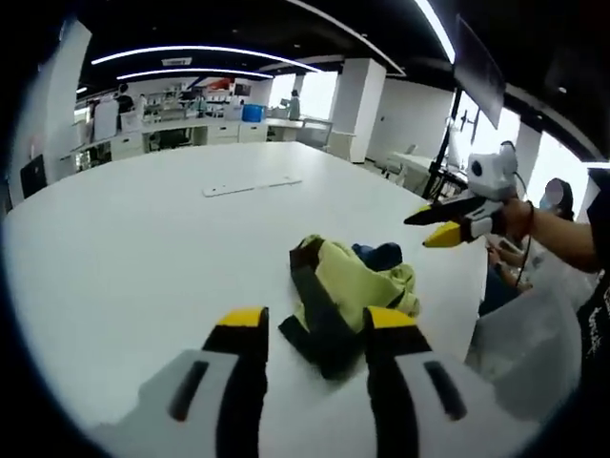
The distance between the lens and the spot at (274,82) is 6012 millimeters.
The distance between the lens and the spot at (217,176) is 536 millimeters.
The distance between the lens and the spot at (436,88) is 3430 millimeters.
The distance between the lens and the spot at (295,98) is 4461 millimeters.
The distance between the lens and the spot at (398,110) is 4321 millimeters.
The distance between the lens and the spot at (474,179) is 223 millimeters.
